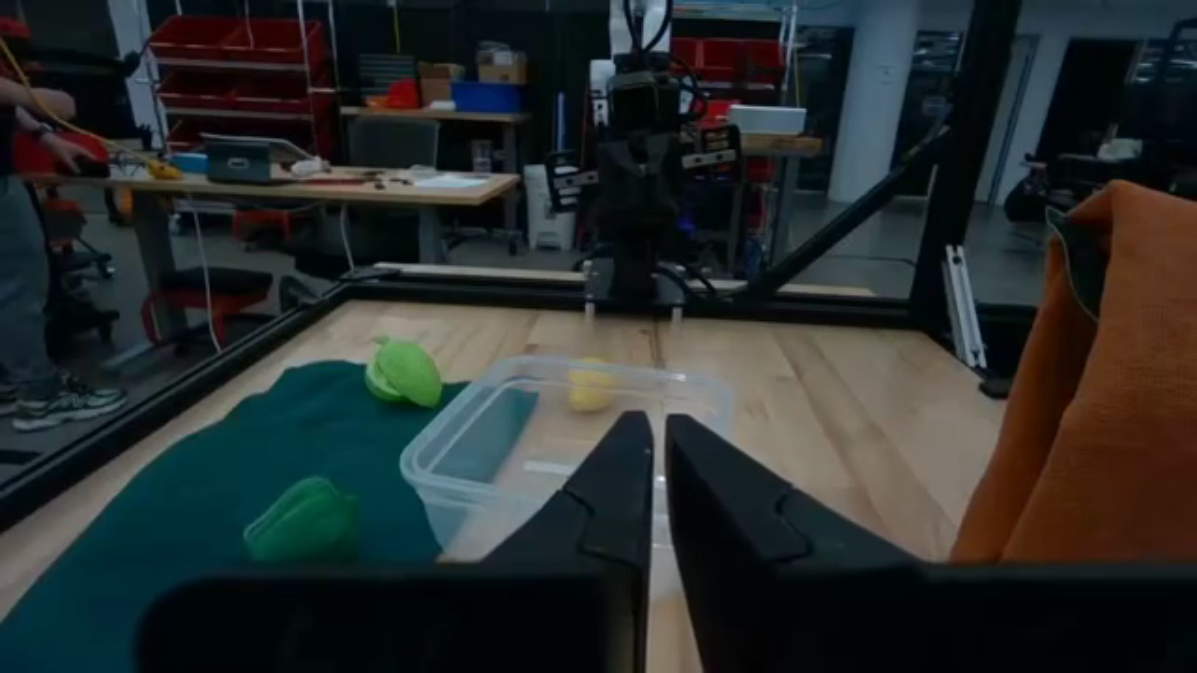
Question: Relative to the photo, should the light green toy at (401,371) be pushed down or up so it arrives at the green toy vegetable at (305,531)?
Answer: down

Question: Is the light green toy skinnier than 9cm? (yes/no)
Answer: yes

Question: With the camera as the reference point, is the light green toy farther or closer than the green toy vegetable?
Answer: farther

